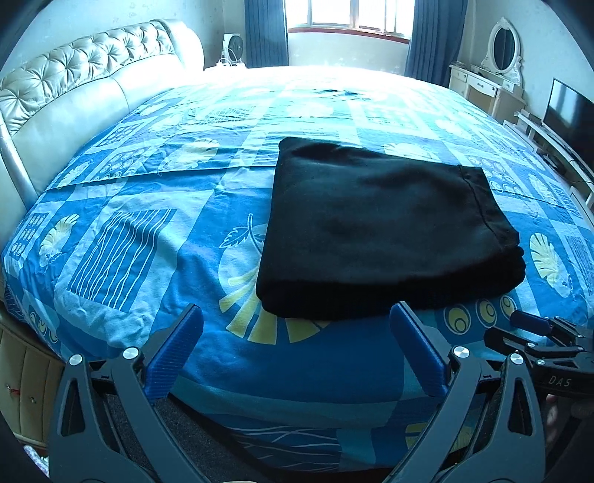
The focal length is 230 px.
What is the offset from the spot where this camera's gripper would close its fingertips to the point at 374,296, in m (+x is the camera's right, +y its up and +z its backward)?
(0.058, -0.007, -0.028)

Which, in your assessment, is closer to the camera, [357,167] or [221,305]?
[221,305]

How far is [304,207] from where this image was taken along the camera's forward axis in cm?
19.8

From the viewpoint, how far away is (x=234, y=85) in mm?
829

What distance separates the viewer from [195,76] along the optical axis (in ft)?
3.822

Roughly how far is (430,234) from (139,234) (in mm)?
338

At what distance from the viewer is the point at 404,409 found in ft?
0.435

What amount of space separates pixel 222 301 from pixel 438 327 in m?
0.200

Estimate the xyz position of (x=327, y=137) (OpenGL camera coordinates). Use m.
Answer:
(0.059, 0.198, -0.408)

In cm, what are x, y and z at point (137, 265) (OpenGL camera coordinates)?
(-18.8, -3.1, -22.3)

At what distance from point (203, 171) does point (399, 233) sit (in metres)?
0.313

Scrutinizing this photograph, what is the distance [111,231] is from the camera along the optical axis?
0.259 m

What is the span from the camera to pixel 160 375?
0.208ft

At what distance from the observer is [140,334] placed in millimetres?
169

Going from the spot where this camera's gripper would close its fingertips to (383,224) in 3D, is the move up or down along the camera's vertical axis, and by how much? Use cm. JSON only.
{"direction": "up", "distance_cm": 4.8}

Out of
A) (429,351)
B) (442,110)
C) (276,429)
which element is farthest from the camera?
(442,110)

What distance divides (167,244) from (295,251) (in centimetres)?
16.6

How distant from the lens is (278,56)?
2141mm

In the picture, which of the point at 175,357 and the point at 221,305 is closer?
the point at 175,357

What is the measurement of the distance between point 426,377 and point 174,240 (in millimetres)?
266

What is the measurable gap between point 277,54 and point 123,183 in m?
2.800

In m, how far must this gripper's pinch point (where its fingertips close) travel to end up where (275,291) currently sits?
0.030

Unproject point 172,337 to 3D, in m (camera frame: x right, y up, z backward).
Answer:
(-0.051, -0.040, -0.078)

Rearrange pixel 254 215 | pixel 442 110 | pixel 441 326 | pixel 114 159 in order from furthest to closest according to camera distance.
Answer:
pixel 442 110
pixel 114 159
pixel 254 215
pixel 441 326

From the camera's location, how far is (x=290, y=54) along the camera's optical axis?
2.204m

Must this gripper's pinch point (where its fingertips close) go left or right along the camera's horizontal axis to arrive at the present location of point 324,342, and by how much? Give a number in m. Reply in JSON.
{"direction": "right", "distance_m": 0.023}

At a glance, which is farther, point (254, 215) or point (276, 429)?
point (254, 215)
